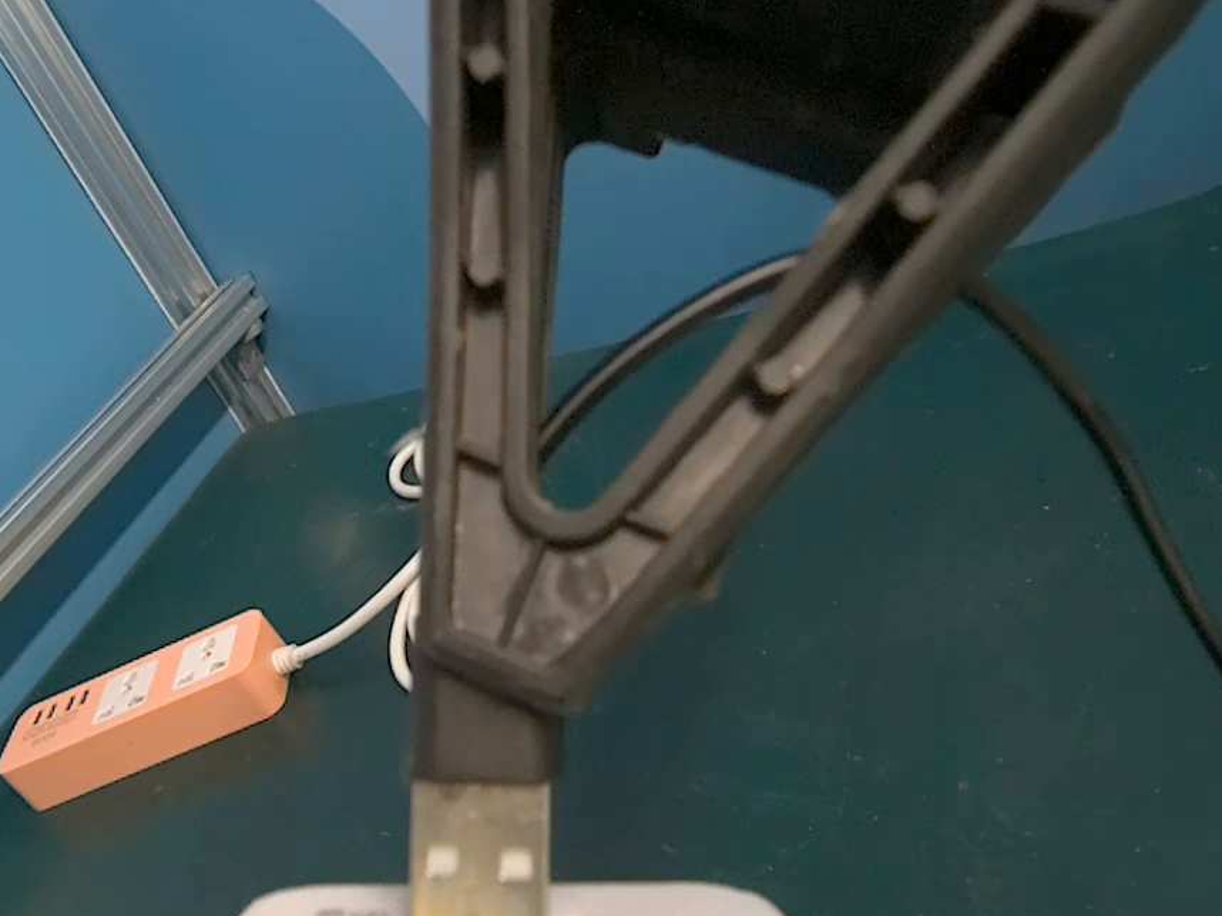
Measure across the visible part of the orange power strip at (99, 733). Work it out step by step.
Real size ≈ 15.0 cm
Edges: (3, 776), (271, 659)
Size in the image = √((271 − 3)² + (776 − 659)²) = 292 px
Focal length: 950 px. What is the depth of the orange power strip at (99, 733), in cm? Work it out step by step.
Depth = focal length × real size / size in the image = 950 × 15.0 / 292 = 48.8 cm
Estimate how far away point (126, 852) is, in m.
0.428
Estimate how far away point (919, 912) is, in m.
0.269
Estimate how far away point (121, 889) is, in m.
0.413
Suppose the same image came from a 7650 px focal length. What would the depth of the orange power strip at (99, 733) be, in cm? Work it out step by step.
Depth = focal length × real size / size in the image = 7650 × 15.0 / 292 = 393.0 cm
